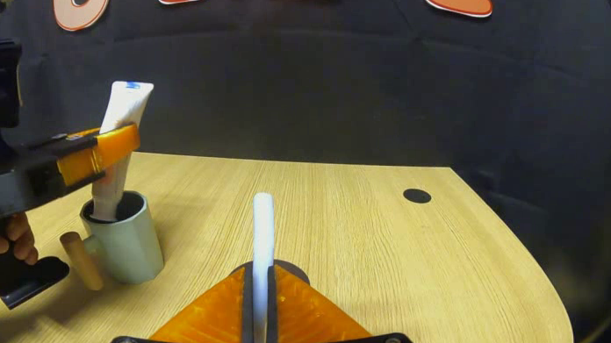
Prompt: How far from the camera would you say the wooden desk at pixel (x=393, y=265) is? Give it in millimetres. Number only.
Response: 314

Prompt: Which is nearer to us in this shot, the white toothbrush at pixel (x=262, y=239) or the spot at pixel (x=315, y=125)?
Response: white toothbrush at pixel (x=262, y=239)

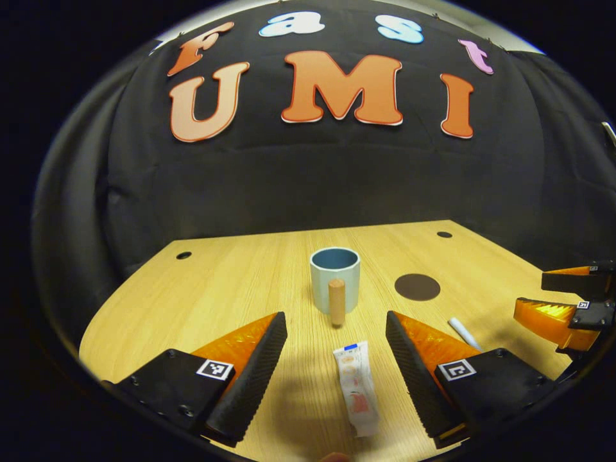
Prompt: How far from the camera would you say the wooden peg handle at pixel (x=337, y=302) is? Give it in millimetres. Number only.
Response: 297

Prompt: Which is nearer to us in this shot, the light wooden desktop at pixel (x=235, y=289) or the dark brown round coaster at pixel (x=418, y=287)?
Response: dark brown round coaster

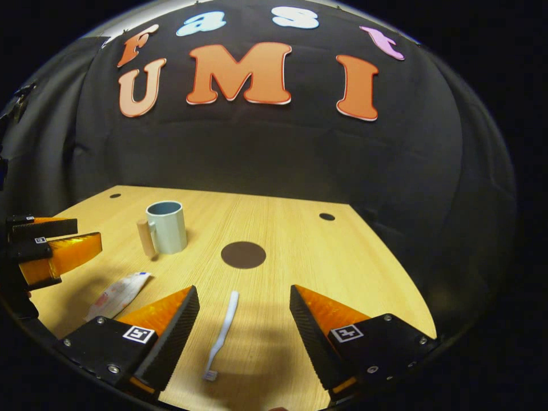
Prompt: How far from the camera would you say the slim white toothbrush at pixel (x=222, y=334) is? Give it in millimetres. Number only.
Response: 171

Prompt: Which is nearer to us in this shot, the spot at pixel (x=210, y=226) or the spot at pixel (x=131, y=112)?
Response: spot at pixel (x=210, y=226)

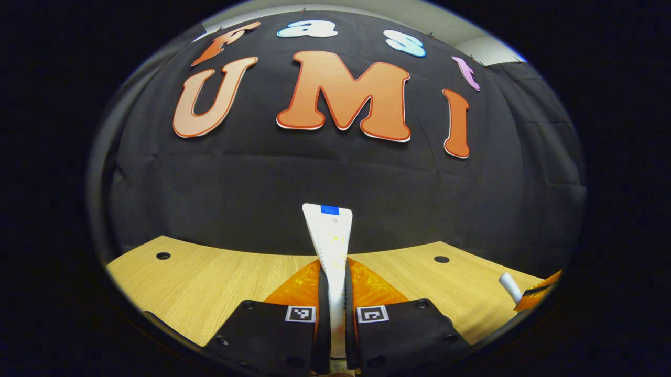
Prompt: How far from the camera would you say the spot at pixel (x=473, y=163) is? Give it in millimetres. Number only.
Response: 538

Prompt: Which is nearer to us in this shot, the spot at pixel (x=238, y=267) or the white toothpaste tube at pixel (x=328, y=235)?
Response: white toothpaste tube at pixel (x=328, y=235)

